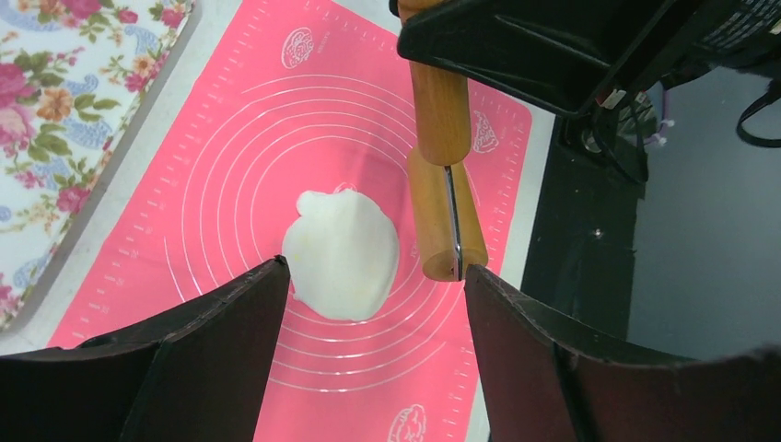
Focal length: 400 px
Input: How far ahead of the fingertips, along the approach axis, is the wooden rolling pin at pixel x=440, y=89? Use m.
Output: The fingertips would draw even with the wooden rolling pin at pixel x=440, y=89 after a forward move of 0.080m.
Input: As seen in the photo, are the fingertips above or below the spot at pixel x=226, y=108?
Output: The fingertips appear below the spot at pixel x=226, y=108 in the photo.
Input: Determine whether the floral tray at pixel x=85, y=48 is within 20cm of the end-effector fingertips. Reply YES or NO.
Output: NO
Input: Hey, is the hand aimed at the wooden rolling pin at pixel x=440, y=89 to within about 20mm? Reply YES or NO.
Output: NO
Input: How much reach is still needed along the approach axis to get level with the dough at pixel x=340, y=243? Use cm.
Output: The along-axis distance from the fingertips to the dough at pixel x=340, y=243 works out to 11.0cm.
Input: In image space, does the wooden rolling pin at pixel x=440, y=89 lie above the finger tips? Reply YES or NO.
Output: YES.
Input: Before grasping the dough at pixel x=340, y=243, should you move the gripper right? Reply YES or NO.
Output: NO
